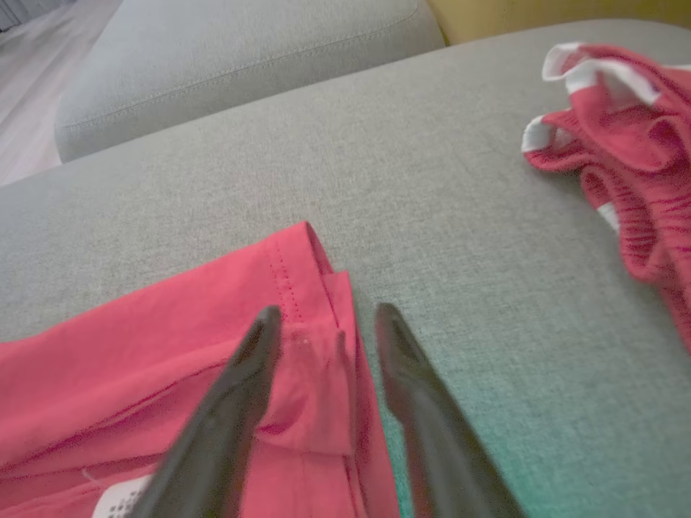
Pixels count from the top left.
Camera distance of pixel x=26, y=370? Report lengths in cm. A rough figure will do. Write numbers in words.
thirteen centimetres
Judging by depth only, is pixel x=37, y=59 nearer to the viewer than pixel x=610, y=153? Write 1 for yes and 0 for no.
0
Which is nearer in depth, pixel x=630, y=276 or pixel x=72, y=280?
pixel x=630, y=276
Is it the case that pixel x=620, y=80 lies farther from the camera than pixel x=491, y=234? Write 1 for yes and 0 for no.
0
